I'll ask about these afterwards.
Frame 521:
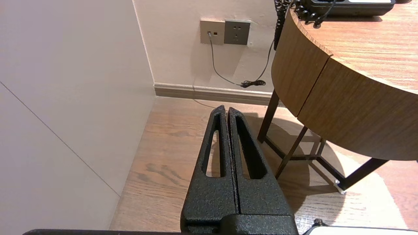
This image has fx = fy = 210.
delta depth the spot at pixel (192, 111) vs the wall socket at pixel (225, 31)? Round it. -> 0.24 m behind.
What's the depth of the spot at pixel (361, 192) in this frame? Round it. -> 0.85 m, roughly.
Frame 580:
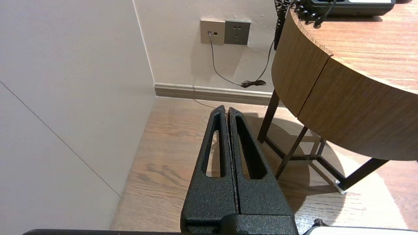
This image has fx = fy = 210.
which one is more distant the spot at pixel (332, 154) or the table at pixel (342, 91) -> The spot at pixel (332, 154), it's more distant.
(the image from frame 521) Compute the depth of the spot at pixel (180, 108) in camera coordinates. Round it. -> Looks like 1.17 m.
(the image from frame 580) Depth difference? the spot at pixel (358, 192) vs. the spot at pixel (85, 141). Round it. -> 0.39 m.
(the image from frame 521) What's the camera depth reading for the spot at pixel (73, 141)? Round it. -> 0.42 m, roughly.
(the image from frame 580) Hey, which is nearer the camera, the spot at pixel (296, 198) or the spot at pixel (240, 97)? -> The spot at pixel (296, 198) is nearer.
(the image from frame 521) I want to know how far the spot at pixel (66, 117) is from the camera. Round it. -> About 0.38 m from the camera.
